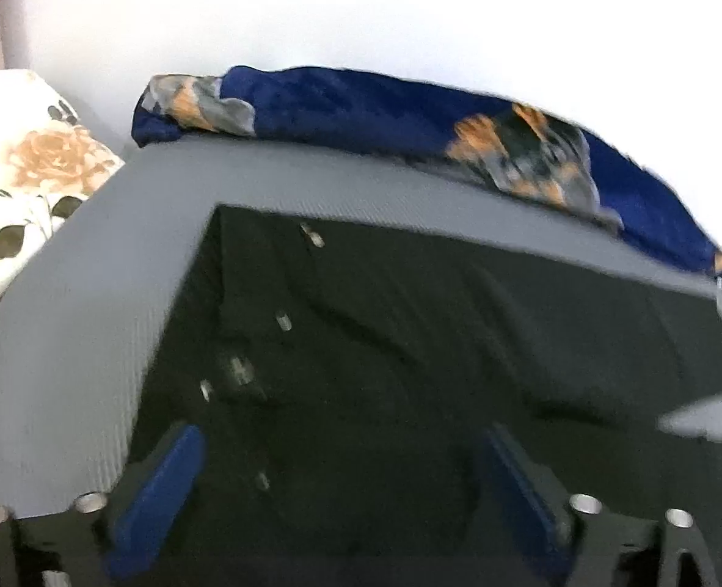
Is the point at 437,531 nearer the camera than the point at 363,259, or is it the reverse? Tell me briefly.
The point at 437,531, it seems.
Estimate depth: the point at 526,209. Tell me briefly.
0.457 m or so.
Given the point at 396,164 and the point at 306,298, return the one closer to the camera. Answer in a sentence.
The point at 306,298 sits closer.
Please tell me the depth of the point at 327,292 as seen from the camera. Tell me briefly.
Roughly 0.288 m.
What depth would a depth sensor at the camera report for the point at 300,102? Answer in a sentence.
Its depth is about 0.412 m.
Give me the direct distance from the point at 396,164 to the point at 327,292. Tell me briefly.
Best guess: 0.254 m.
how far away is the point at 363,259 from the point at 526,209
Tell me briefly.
Straight line: 0.268 m.
